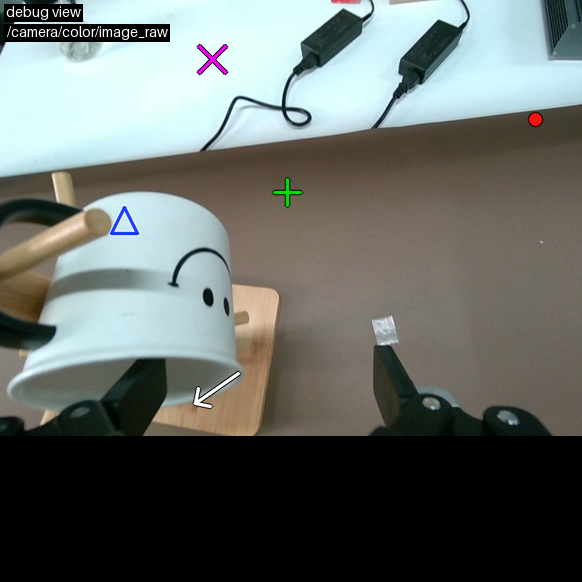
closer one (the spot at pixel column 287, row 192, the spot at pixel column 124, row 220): The spot at pixel column 124, row 220.
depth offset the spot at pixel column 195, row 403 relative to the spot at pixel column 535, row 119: -11.4 cm.
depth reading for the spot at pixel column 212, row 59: 63.3 cm.
